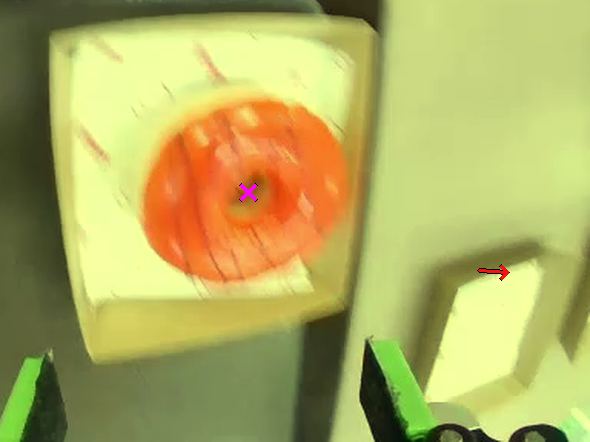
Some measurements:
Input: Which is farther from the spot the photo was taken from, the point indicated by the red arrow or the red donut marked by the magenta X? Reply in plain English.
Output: From the camera's viewpoint, the farther of the point indicated by the red arrow and the red donut marked by the magenta X is the point indicated by the red arrow.
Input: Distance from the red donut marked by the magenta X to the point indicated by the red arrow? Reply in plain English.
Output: Between the point indicated by the red arrow and the red donut marked by the magenta X, the distance is 24.0 cm.
